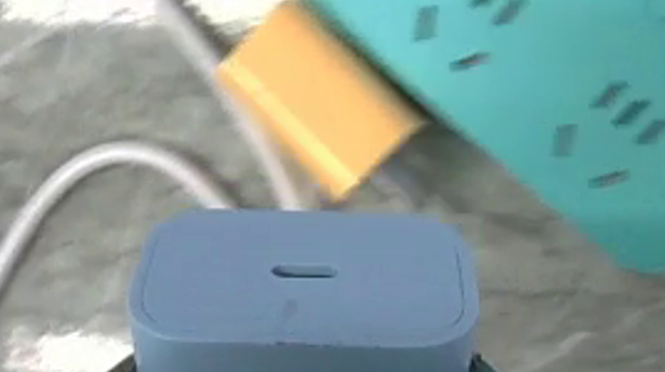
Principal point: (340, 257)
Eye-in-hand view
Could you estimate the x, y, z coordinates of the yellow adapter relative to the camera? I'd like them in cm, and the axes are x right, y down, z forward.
-0.3, -3.5, 22.2
